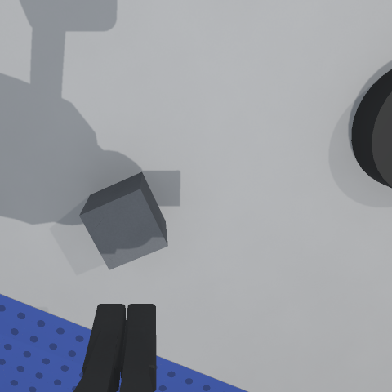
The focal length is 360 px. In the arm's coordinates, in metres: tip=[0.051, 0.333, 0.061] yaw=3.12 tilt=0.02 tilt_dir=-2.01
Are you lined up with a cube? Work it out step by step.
Cube: pixel (125, 221)
Spot straight below the gripper: (133, 249)
Offset right in the picture ≈ -0.003 m
Offset up in the picture ≈ 0.014 m
Picture right, in the arm's axes = (cos(yaw), sin(yaw)) = (cos(3.12), sin(3.12)) = (-1.000, 0.022)
Picture up, in the arm's axes = (-sin(yaw), cos(yaw)) = (-0.022, -1.000)
Move = offset right * picture right + offset up * picture up = -0.003 * (-1.000, 0.022) + 0.014 * (-0.022, -1.000) = (0.003, -0.014) m
Goal = tip + move = (0.051, 0.333) + (0.003, -0.014) = (0.054, 0.319) m
Distance to move = sqrt(0.003^2 + (-0.014)^2) = 0.014 m
Lined up (within 0.02 m)? 0.014 < 0.02, so yes
